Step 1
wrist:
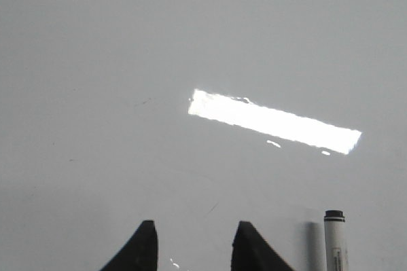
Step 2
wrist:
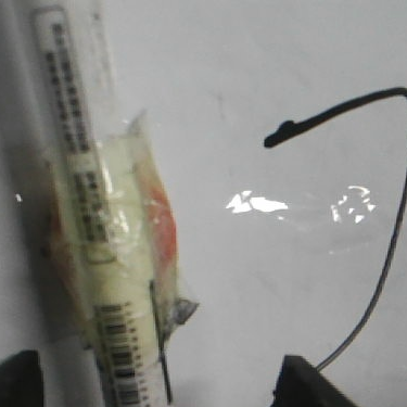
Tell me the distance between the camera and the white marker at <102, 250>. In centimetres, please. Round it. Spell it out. Ten centimetres
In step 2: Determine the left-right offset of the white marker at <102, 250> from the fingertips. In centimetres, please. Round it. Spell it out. Left by one centimetre
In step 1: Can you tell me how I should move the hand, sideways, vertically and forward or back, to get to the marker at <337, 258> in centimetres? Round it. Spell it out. Right by ten centimetres, down by nine centimetres, forward by eleven centimetres
